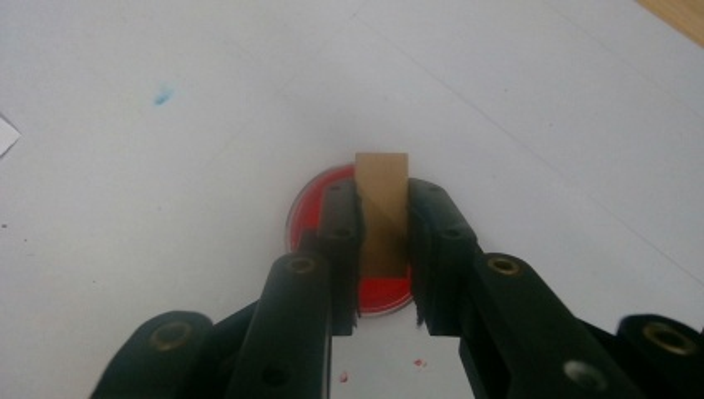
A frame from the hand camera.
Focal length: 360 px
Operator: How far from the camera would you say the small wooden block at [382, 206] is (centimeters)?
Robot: 9.8 centimeters.
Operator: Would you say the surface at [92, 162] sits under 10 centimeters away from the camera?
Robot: No.
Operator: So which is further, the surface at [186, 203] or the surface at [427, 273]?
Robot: The surface at [186, 203].
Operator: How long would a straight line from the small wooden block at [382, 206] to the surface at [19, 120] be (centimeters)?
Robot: 21.0 centimeters.
